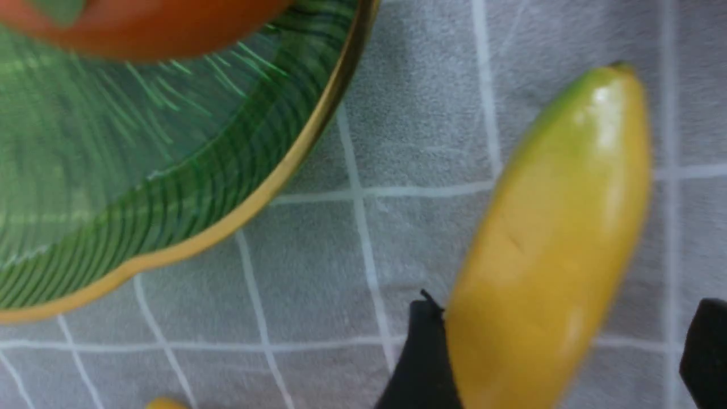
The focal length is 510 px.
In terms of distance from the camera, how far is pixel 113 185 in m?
0.16

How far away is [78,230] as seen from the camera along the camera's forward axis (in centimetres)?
16.6

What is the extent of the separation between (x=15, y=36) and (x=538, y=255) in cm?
17.0

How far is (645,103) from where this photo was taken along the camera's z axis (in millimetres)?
121

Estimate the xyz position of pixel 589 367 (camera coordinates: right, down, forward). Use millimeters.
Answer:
(65, 46, 151)

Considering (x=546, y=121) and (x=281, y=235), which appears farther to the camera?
(x=281, y=235)

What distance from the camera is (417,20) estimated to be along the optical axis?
0.423 ft

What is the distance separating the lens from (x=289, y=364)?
0.609ft

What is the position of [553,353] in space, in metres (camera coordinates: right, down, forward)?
(0.042, 0.032, 0.117)

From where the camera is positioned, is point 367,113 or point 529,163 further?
point 367,113

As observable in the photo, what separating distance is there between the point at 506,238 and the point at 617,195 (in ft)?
0.08

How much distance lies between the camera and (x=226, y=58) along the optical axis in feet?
0.47

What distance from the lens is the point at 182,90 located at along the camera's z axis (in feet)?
0.49

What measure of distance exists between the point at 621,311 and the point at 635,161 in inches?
2.11

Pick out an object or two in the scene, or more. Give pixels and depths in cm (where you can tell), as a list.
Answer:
- plate (170, 226)
- banana (556, 250): 11.2 cm
- persimmon (141, 22)

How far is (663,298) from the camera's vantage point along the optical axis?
0.14 meters

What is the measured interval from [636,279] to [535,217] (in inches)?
1.76
